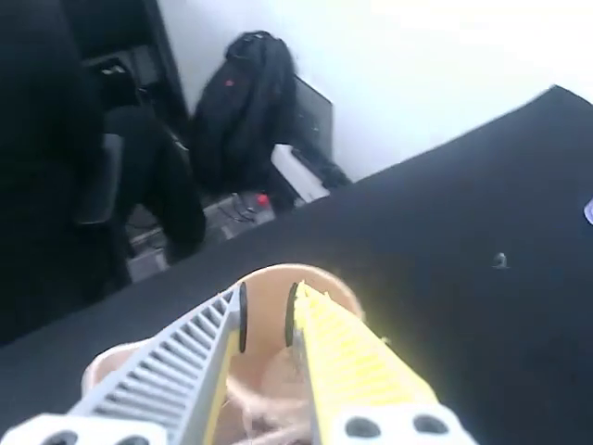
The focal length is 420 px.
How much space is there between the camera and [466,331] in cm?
40.1

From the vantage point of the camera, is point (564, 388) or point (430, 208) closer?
point (564, 388)

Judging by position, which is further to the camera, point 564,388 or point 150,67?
point 150,67

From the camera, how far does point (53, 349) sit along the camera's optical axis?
416mm

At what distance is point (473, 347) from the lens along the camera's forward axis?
1.282 feet

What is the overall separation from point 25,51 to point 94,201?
222 millimetres

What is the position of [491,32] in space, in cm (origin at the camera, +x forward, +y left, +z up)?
(64.8, -31.5, 28.2)

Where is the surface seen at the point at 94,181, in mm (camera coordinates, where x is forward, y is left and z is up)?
(672, 305, 57)

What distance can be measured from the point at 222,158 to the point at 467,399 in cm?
104.6

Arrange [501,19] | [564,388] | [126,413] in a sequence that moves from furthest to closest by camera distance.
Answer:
1. [501,19]
2. [564,388]
3. [126,413]

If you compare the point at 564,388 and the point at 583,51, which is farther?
the point at 583,51

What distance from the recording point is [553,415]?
1.142 ft

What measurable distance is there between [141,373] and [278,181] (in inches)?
49.20

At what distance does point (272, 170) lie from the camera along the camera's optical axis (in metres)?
1.32

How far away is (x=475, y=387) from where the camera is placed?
367 millimetres

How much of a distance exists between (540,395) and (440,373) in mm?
82

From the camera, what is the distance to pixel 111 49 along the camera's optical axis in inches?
55.95

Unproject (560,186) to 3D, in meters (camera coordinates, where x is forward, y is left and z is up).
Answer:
(0.507, -0.329, 0.036)

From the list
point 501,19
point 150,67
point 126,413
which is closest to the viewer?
point 126,413

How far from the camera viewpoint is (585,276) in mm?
427

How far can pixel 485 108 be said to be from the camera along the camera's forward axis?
715mm

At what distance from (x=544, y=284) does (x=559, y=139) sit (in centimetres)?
24.0

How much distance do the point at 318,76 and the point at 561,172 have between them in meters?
0.70
